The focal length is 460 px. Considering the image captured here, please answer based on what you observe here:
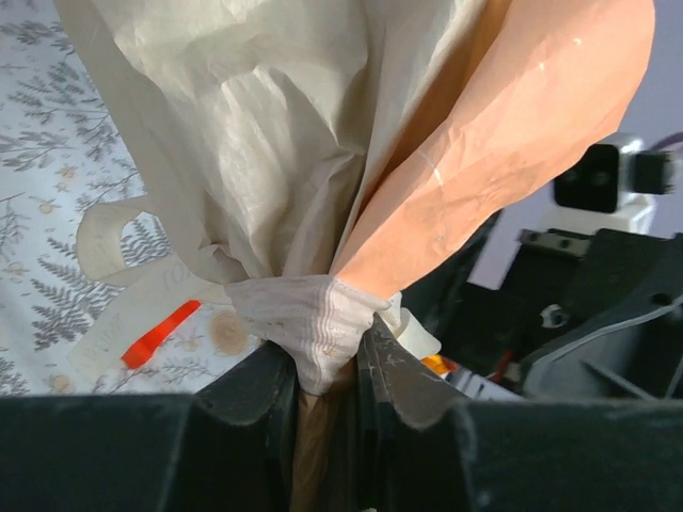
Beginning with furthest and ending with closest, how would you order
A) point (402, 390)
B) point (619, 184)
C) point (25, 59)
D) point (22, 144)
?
point (25, 59) > point (22, 144) > point (619, 184) > point (402, 390)

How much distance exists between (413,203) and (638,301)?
5.52 inches

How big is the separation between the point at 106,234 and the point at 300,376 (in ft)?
0.420

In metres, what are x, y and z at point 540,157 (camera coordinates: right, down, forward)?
(0.047, -0.023, 0.107)

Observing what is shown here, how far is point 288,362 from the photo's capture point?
9.7 cm

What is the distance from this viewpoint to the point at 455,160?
4.09 inches

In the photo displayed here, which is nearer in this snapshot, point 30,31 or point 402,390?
point 402,390

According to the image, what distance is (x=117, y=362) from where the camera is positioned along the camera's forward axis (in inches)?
14.12

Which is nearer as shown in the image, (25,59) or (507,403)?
(507,403)

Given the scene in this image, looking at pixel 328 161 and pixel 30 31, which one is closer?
pixel 328 161

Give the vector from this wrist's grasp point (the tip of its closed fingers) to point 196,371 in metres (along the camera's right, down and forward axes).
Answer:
(-0.127, 0.082, 0.256)

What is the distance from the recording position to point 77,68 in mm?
441

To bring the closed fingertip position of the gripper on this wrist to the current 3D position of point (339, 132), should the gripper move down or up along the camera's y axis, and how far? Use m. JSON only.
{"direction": "up", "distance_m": 0.051}

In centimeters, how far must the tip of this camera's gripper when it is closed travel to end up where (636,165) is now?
20.3

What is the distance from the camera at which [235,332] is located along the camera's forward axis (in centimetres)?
45.1

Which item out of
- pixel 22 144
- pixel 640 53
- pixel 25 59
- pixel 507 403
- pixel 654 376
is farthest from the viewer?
pixel 25 59

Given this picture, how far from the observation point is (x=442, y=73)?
10.7 cm

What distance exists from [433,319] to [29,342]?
280 mm

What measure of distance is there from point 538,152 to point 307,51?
59mm

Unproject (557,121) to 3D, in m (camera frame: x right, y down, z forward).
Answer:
(0.049, -0.031, 0.103)

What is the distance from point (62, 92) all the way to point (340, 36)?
411mm

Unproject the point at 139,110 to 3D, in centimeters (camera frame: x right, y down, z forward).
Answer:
(-4.8, -3.4, 10.8)

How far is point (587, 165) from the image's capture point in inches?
10.17

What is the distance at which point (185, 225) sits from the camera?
4.95 inches

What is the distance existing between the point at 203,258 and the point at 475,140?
76 mm

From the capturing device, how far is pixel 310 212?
0.116 metres

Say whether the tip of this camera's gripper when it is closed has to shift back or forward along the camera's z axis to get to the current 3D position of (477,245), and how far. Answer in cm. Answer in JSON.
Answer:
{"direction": "forward", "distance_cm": 12.5}
